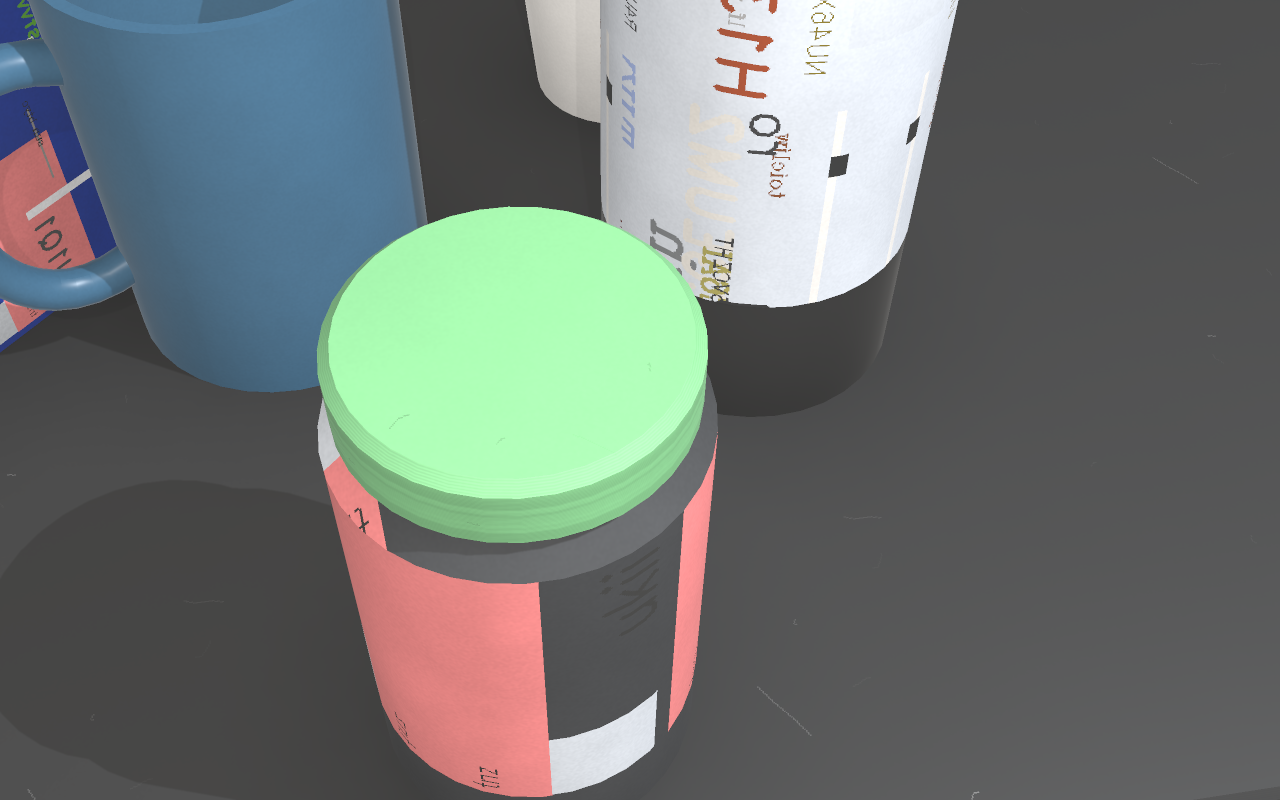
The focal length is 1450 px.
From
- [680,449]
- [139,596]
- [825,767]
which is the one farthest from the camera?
[139,596]

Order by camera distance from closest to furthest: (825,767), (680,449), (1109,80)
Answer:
(680,449)
(825,767)
(1109,80)

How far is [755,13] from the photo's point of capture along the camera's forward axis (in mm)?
272

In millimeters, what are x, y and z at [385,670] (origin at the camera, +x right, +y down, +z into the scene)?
(-45, 48, 259)

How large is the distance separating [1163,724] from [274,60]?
233 millimetres

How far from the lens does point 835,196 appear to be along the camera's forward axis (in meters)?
0.309

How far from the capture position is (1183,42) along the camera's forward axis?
18.33 inches

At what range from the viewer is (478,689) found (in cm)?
24.2

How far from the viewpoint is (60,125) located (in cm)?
35.4

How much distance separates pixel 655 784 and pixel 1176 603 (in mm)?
127

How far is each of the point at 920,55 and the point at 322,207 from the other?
135 mm

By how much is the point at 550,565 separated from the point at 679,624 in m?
0.045

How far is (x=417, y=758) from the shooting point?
0.914ft

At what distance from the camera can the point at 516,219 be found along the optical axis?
23.6 centimetres

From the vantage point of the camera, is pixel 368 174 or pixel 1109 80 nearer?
pixel 368 174

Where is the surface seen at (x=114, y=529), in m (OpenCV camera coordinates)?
(-0.123, 0.030, 0.339)

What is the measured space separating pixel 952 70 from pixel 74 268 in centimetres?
26.6

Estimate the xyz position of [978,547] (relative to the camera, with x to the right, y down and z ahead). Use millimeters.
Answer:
(79, 35, 340)

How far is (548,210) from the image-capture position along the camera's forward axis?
0.780 ft

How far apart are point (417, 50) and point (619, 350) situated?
267 mm

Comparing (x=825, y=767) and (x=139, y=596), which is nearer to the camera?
(x=825, y=767)

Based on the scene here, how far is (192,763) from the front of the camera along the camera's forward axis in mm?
302

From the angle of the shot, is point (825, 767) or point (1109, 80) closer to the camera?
point (825, 767)
